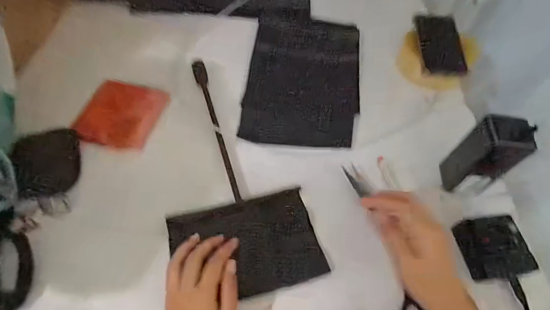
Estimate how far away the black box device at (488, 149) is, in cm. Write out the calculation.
Opposite edges: (445, 191), (535, 125)
Physical size ≈ 15.0 cm
Size in the image = sqrt((535 - 445)^2 + (191 - 125)^2) = 112 px
Focal length ≈ 320 px
Distance from the camera = focal length * physical size / size in the image = 320 * 15.0 / 112 = 42.9 cm
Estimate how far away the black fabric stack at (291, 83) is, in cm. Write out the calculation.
Opposite edges: (297, 20), (297, 146)
Physical size ≈ 22.9 cm
Size in the image = 146 - 20 = 126 px
Distance from the camera = focal length * physical size / size in the image = 320 * 22.9 / 126 = 58.2 cm
